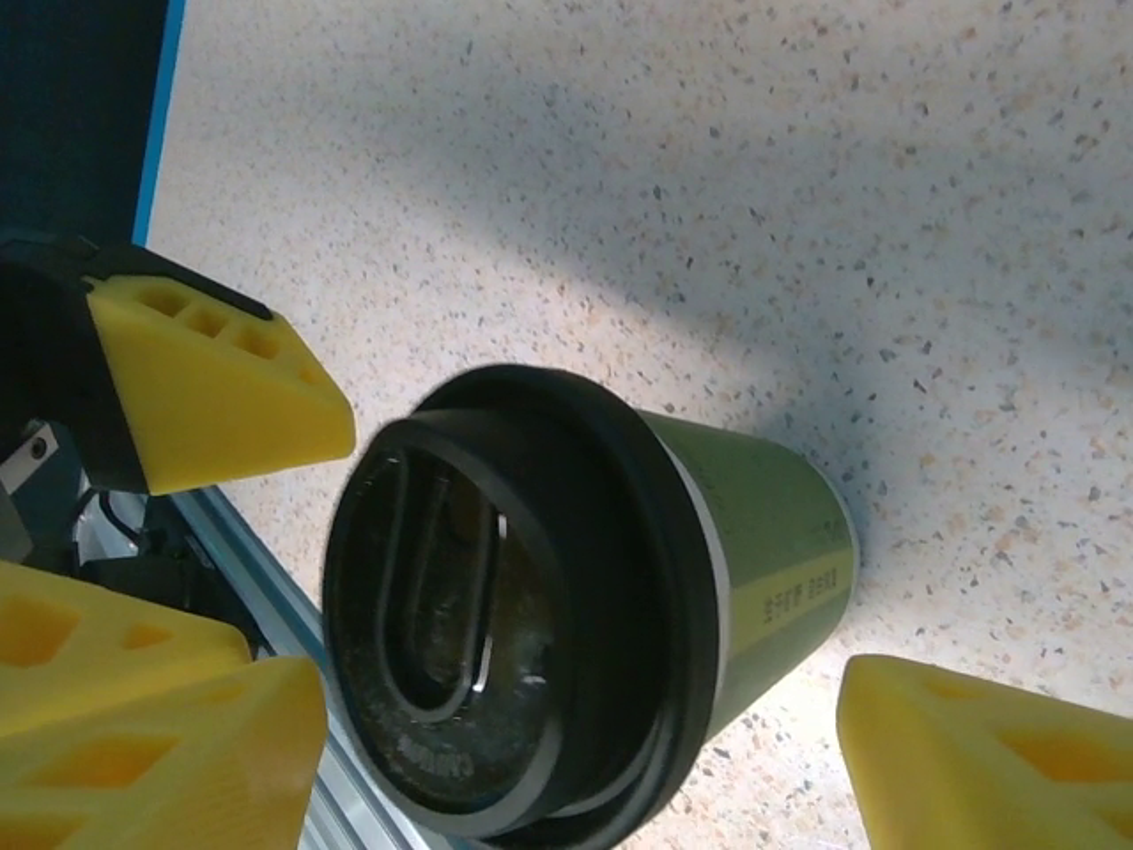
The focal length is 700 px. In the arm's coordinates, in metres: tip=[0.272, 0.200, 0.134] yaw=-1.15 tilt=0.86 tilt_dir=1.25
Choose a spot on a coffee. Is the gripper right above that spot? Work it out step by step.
Coffee: pixel (585, 620)
Spot straight below the gripper: (581, 688)
Gap right in the image: about 0.001 m
Gap up in the image: about 0.009 m
Image right, in the arm's axes = (cos(yaw), sin(yaw)) = (cos(-1.15), sin(-1.15)) = (0.408, -0.913)
Image up, in the arm's axes = (-sin(yaw), cos(yaw)) = (0.913, 0.408)
Move = gap right * image right + gap up * image up = 0.001 * (0.408, -0.913) + 0.009 * (0.913, 0.408) = (0.009, 0.003) m
Goal = tip + move = (0.272, 0.200) + (0.009, 0.003) = (0.281, 0.203) m
Length of the move = sqrt(0.009^2 + 0.003^2) = 0.009 m
Lined up (within 0.02 m)? 0.009 < 0.02, so yes
